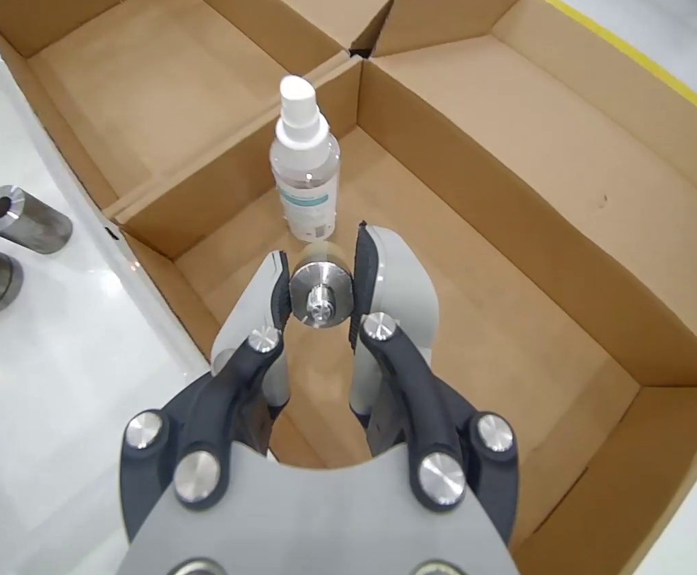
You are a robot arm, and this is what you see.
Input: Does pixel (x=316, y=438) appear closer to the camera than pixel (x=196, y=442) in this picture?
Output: No.
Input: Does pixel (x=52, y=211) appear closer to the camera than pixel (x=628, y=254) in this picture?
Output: No.
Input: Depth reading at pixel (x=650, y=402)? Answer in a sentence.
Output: From the viewpoint of this photo, pixel (x=650, y=402) is 224 mm away.
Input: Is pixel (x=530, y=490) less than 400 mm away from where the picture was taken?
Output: Yes.
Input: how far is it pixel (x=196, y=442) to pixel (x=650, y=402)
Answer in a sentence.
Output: The distance of pixel (x=196, y=442) from pixel (x=650, y=402) is about 290 mm.
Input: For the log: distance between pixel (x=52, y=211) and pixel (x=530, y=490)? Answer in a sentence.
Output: The estimated distance from pixel (x=530, y=490) to pixel (x=52, y=211) is 406 mm.
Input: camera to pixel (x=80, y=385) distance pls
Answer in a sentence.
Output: Pixel (x=80, y=385) appears at a camera distance of 229 mm.
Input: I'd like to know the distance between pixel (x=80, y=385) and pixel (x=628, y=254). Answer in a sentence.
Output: The vector from pixel (x=80, y=385) to pixel (x=628, y=254) has a length of 382 mm.
